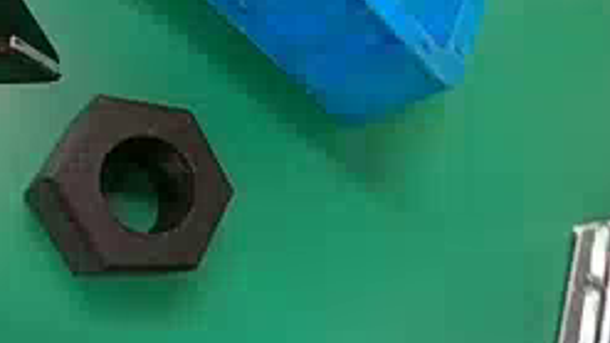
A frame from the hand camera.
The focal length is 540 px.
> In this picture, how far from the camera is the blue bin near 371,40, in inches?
12.9 in
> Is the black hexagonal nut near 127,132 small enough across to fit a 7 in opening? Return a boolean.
True
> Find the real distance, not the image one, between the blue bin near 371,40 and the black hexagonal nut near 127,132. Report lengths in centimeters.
16.2 cm
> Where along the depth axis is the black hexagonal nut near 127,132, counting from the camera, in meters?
0.257 m
